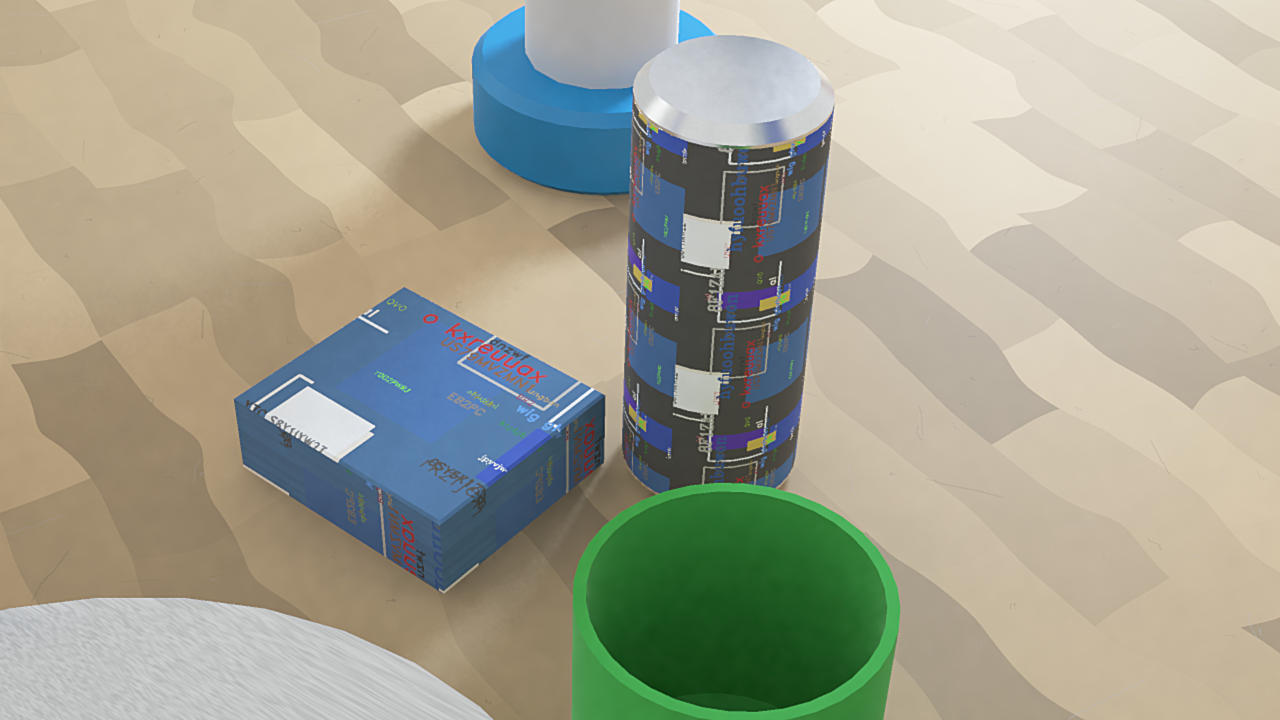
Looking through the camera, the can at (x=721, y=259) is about forty-nine centimetres away.
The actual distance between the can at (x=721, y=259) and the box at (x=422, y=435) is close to eleven centimetres.
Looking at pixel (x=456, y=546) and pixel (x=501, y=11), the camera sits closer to pixel (x=456, y=546).
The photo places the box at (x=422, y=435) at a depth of fifty-three centimetres.
